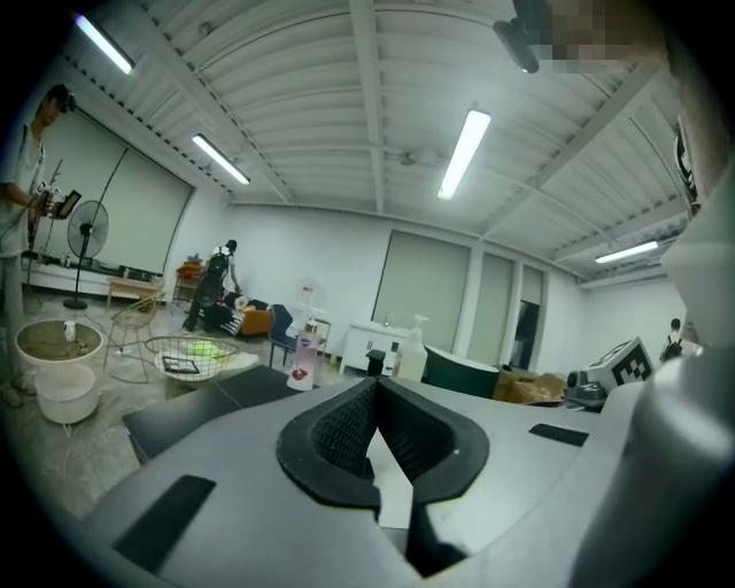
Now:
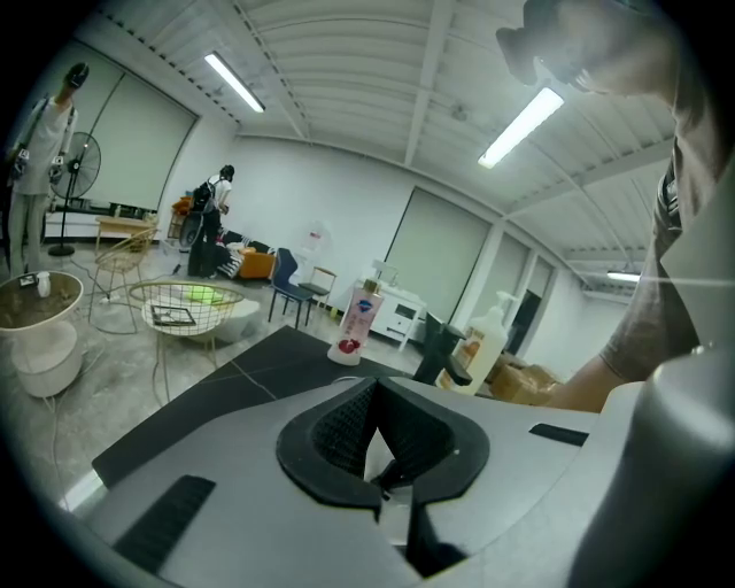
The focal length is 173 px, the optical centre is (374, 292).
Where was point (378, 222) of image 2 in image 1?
[363, 268]
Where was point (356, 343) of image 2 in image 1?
[304, 372]
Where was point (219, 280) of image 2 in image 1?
[223, 337]
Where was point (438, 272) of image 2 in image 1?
[428, 305]
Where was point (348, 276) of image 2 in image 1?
[342, 322]
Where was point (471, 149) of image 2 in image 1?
[429, 187]
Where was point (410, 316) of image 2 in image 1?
hidden
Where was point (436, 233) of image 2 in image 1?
[420, 268]
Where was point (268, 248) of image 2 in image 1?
[266, 305]
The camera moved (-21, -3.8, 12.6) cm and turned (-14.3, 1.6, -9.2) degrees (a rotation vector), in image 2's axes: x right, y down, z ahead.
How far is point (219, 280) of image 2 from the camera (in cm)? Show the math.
Same point in image 1: (223, 337)
Lens distortion: too large to triangulate
Estimated depth ≈ 206.3 cm
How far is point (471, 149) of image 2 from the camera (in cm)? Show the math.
Same point in image 1: (429, 187)
Lens distortion: too large to triangulate
Estimated depth ≈ 173.2 cm
